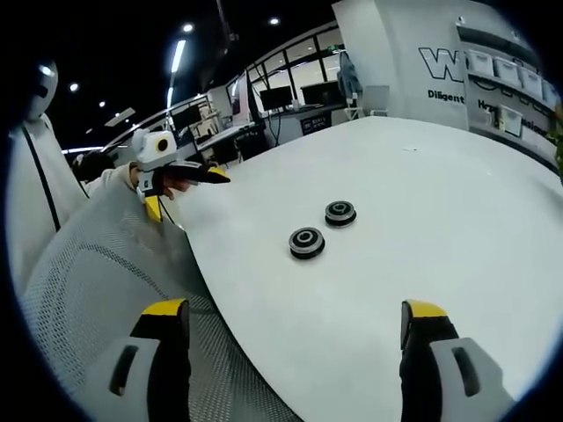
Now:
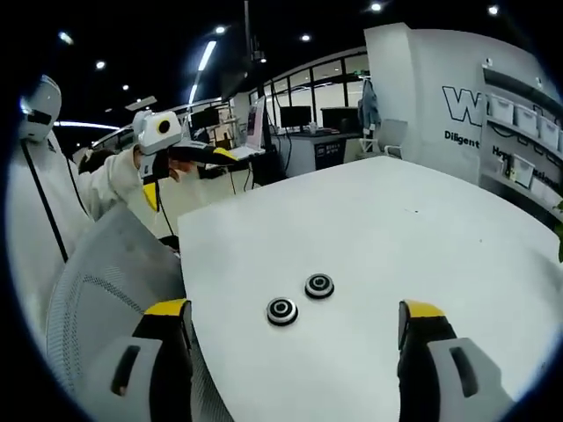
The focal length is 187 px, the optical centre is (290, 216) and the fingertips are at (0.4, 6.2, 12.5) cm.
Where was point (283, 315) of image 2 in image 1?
[308, 244]
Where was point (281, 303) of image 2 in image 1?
[305, 233]
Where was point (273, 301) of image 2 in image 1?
[295, 232]
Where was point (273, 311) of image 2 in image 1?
[296, 242]
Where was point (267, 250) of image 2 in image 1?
[276, 198]
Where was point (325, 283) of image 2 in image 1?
[346, 208]
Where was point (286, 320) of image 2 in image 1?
[312, 250]
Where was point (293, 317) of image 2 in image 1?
[320, 246]
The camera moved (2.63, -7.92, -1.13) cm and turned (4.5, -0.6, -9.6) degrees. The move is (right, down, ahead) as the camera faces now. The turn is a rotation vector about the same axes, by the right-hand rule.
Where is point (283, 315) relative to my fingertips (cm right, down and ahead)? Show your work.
Match in image 1: (308, 244)
Lens distortion: too large to triangulate
Estimated depth ≈ 22.4 cm
Right of the camera ≈ -0.9 cm
Down from the camera ≈ 13.3 cm
From the fingertips = (right, down, depth) - fingertips = (-0.9, 13.3, 22.4) - (0.4, 6.2, 12.5) = (-1.3, 7.1, 9.9) cm
If I closed now, would that point be between the fingertips? no
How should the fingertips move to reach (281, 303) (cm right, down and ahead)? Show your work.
Match in image 1: (305, 233)
Lens distortion: too large to triangulate
Estimated depth ≈ 24.0 cm
Right of the camera ≈ -1.2 cm
Down from the camera ≈ 12.3 cm
From the fingertips = (right, down, depth) - fingertips = (-1.2, 12.3, 24.0) - (0.4, 6.2, 12.5) = (-1.6, 6.1, 11.5) cm
If I closed now, would that point be between the fingertips? no
